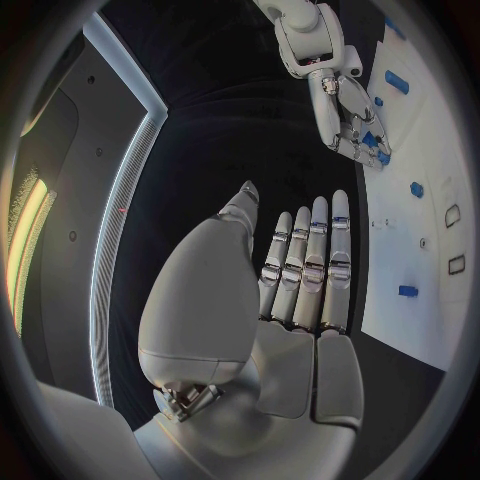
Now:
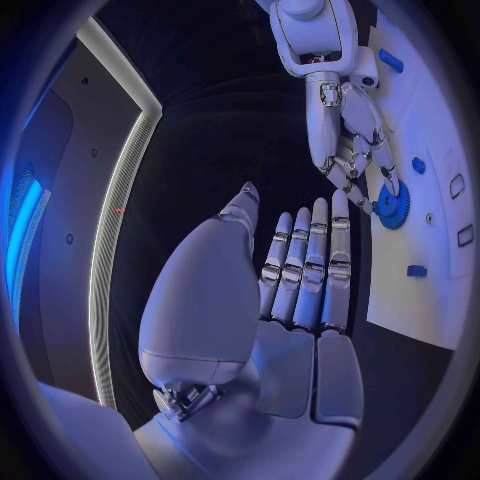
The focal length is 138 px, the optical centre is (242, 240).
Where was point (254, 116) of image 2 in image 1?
[259, 122]
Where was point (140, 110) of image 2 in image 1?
[145, 111]
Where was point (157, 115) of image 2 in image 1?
[162, 117]
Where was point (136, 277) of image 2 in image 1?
[138, 277]
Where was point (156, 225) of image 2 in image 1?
[160, 227]
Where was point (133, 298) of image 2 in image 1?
[135, 297]
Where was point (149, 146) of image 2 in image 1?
[154, 147]
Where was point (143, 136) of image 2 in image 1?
[148, 137]
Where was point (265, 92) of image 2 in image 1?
[270, 98]
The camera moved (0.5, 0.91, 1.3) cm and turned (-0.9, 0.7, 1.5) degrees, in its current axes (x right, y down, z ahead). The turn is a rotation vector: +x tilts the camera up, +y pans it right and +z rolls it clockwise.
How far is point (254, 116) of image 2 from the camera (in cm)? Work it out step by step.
Match in image 1: (259, 122)
Lens distortion: too large to triangulate
Depth by eye ≈ 71.4 cm
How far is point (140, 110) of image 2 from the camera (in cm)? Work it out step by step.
Match in image 1: (145, 111)
Lens distortion: too large to triangulate
Depth by eye ≈ 92.5 cm
